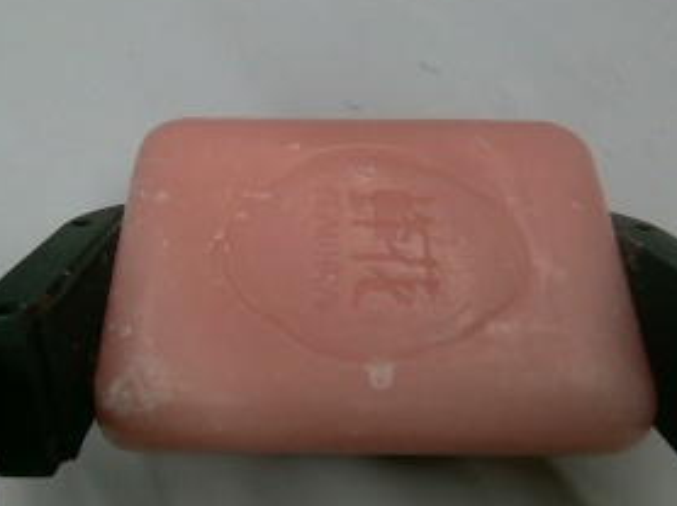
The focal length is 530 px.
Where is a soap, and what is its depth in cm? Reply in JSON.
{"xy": [371, 305], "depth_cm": 7.0}
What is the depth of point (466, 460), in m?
0.089
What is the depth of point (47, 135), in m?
0.120
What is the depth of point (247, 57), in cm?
13.1
